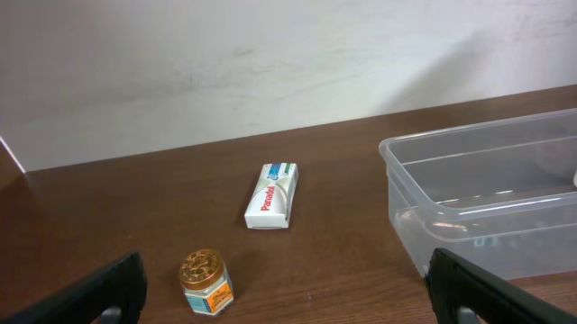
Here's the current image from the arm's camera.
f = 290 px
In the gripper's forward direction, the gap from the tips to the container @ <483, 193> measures 22.8 centimetres.
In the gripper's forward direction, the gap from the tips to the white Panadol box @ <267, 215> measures 21.6 centimetres.
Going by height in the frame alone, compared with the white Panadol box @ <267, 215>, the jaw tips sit lower.
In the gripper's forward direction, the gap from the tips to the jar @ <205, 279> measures 10.8 centimetres.
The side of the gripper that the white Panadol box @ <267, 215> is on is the left.
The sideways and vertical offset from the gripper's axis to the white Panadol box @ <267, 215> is 2.6 centimetres to the left and 13.9 centimetres down.
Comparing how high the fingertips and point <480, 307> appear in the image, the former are higher.
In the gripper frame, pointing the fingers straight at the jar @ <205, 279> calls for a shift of 7.1 centimetres to the left and 12.6 centimetres down.
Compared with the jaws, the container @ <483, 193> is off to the right.
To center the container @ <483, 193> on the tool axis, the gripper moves 23.5 centimetres to the right and 11.6 centimetres down.
